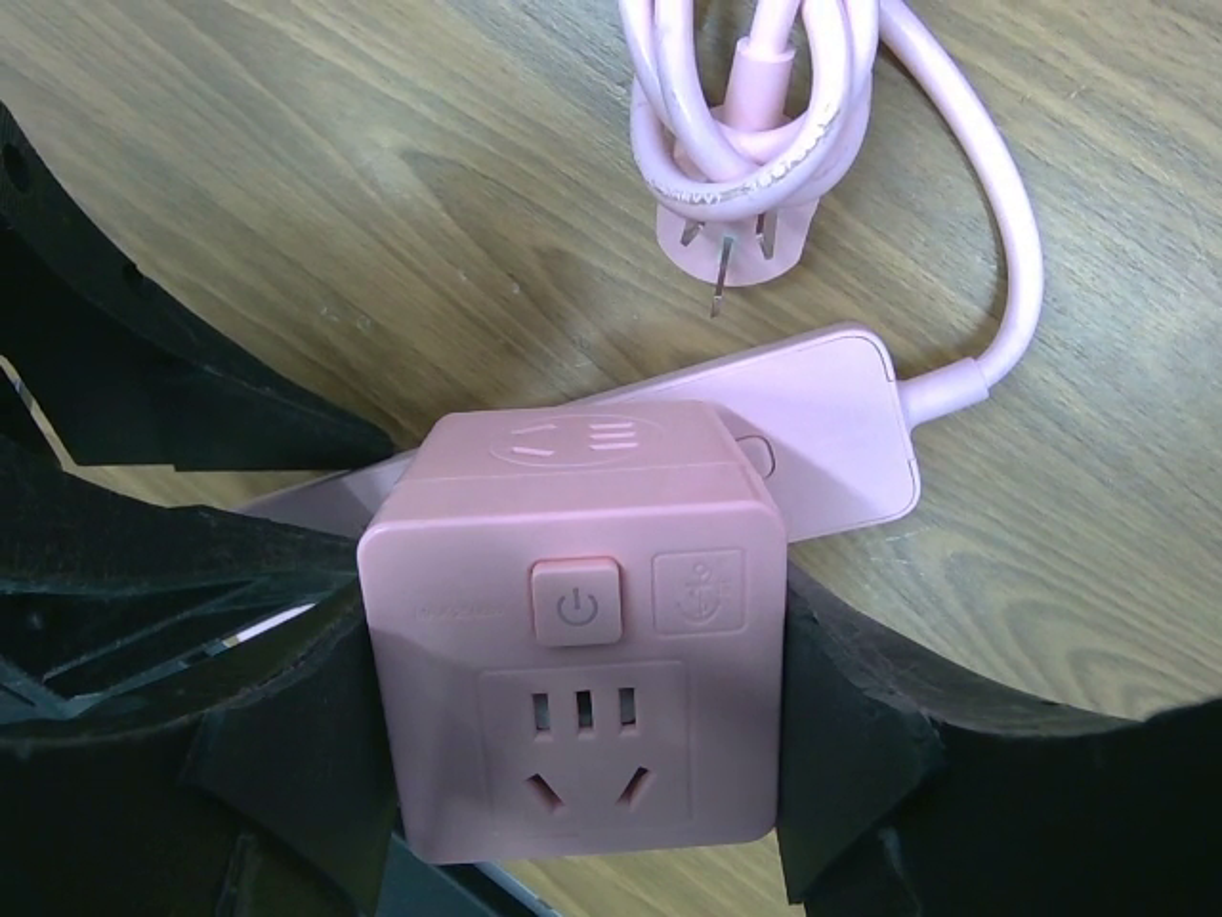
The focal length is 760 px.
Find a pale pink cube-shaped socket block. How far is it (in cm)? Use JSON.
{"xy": [575, 564], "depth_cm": 10.2}
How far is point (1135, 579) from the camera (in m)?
0.178
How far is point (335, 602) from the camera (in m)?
0.114
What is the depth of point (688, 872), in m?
0.242
